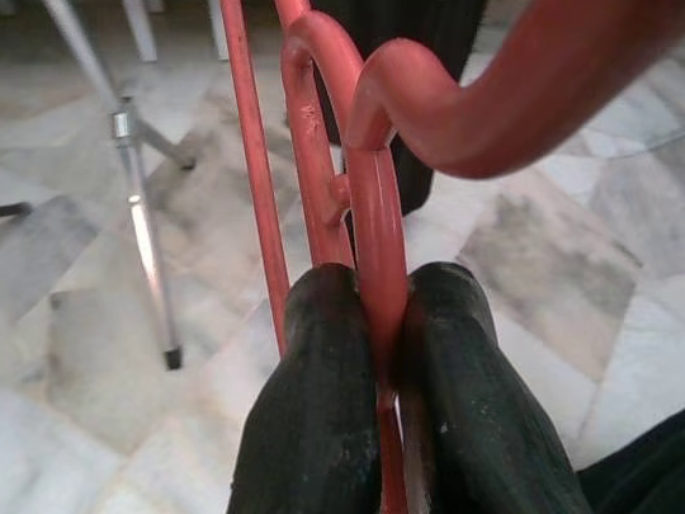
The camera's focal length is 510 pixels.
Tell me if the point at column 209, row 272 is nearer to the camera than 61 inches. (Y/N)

Y

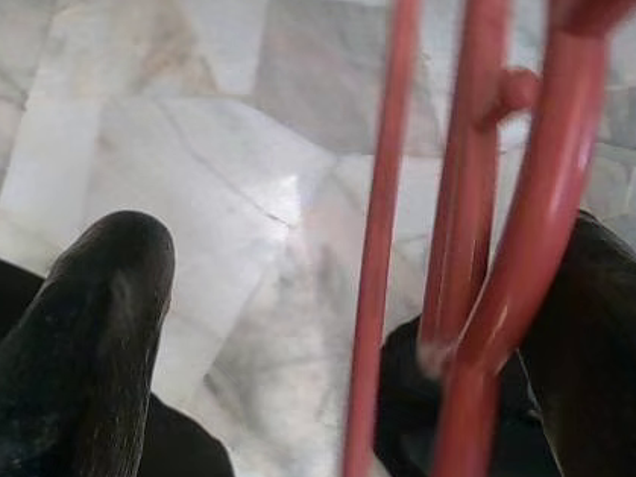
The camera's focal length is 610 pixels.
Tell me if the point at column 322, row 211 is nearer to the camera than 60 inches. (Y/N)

Y

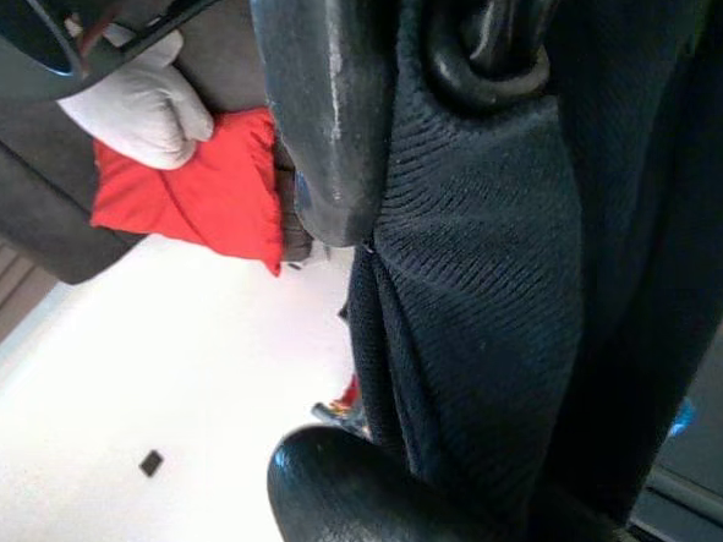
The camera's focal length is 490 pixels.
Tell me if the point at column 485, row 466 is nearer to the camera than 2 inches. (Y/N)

N

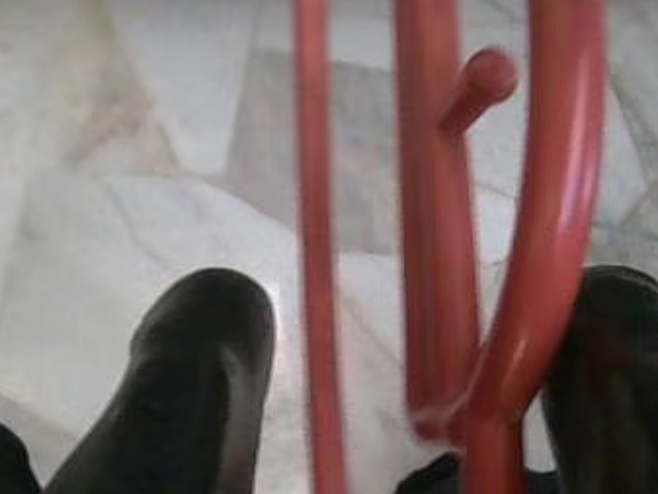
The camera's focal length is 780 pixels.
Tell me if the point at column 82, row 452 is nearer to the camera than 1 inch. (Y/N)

N

